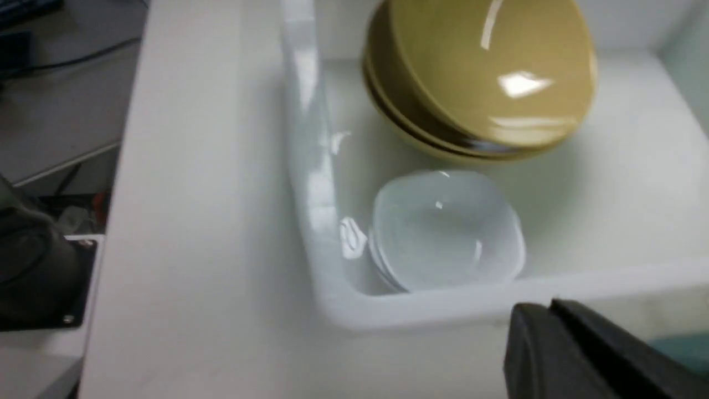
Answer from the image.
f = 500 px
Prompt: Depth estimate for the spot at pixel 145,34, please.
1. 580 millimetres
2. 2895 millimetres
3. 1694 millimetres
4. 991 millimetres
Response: 1

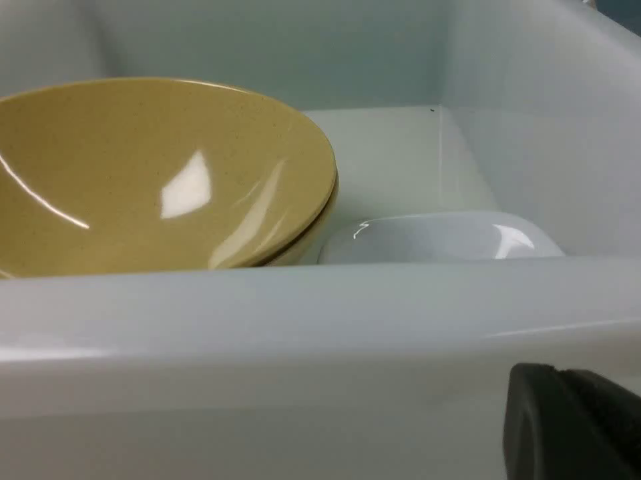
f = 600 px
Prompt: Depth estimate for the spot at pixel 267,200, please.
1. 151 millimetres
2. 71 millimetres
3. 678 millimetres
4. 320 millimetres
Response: 4

